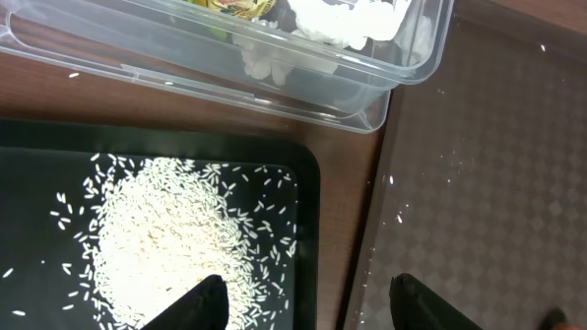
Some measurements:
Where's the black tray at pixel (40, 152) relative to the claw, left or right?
left
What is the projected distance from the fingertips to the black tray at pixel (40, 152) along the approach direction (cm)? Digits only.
14.5
